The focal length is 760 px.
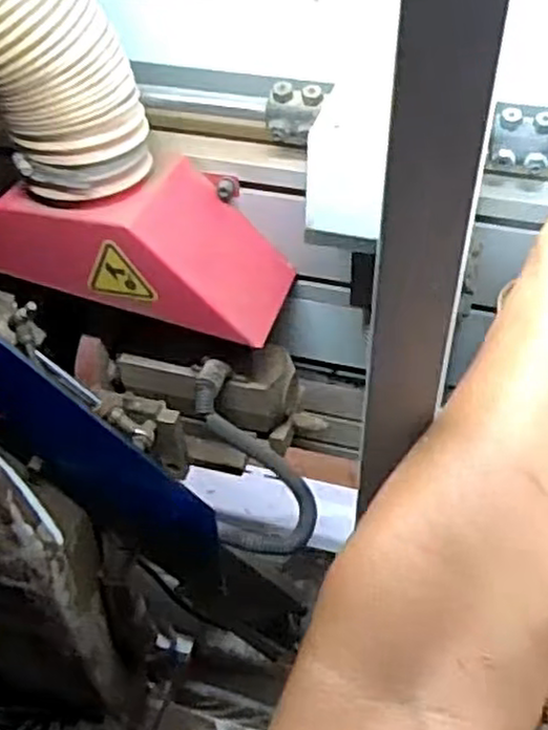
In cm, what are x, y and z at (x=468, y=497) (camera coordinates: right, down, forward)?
(7.1, 4.8, 27.8)

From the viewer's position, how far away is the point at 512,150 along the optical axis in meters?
0.59

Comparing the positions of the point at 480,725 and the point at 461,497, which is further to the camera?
the point at 461,497

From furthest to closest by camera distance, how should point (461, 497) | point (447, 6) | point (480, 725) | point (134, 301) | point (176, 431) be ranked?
point (176, 431)
point (134, 301)
point (461, 497)
point (480, 725)
point (447, 6)

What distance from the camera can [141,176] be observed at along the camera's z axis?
64.1 cm

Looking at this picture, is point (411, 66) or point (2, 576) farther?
point (2, 576)

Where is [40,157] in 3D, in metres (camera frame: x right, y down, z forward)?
(-0.178, -0.158, 0.586)

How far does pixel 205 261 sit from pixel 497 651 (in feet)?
1.47

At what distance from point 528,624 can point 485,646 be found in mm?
19

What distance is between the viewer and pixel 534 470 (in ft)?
0.94

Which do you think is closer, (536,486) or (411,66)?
(411,66)

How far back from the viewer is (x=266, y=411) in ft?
2.31

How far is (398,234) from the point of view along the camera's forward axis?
0.26 metres

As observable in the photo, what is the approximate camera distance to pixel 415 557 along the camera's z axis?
272 mm

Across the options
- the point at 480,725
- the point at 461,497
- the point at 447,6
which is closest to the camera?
the point at 447,6

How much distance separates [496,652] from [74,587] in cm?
49.3

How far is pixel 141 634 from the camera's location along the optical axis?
2.699 ft

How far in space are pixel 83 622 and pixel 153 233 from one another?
362 mm

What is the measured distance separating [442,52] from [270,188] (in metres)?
0.49

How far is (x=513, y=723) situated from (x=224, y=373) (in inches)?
18.69

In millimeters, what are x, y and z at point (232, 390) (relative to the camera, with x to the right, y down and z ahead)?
(-38, 23, 702)

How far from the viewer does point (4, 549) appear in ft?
2.15

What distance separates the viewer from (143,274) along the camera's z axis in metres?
0.64
